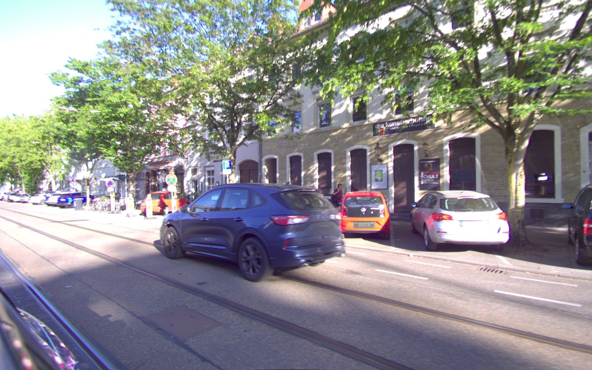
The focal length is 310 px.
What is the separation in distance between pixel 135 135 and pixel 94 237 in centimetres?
1456

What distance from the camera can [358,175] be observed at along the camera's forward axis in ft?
53.6

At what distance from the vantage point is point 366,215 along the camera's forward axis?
5016 millimetres

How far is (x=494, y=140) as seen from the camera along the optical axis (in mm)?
12212

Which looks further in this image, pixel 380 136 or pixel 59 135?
pixel 59 135

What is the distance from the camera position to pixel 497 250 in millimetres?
7460

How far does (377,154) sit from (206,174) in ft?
51.3

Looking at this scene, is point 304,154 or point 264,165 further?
point 264,165

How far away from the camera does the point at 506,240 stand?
270 inches

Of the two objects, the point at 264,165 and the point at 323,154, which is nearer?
the point at 323,154

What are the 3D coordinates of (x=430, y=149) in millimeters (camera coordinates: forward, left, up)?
(13798, -6241, 1504)

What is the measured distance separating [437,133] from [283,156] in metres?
9.25

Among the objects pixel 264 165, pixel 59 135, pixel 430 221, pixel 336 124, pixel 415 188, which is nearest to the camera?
pixel 430 221

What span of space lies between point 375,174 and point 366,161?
949 millimetres

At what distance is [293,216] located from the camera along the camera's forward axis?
4.53 m

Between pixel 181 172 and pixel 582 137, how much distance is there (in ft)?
87.4

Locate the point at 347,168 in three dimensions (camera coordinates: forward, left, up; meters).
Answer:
(16.61, -3.00, 0.80)

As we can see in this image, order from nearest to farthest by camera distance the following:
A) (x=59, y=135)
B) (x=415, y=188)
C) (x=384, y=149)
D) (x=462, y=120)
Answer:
(x=462, y=120) < (x=415, y=188) < (x=384, y=149) < (x=59, y=135)

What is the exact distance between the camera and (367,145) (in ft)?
51.9

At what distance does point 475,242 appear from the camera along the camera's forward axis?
6.90 m

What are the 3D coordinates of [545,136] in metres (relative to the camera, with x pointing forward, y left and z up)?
(11.32, -9.34, 1.70)

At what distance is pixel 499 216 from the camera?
7047 mm

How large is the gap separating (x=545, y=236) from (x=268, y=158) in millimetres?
14901
